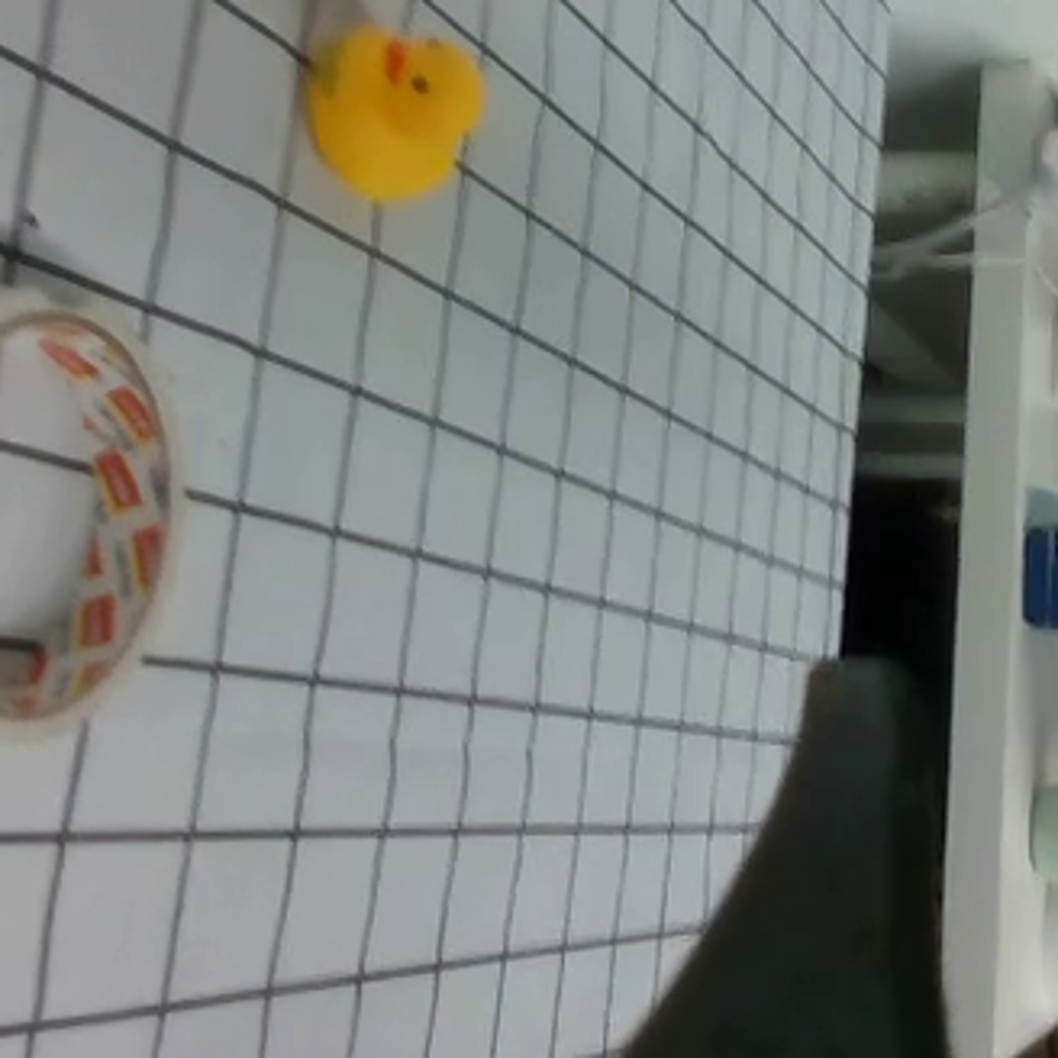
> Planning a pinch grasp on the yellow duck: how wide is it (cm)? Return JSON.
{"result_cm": 4.5}
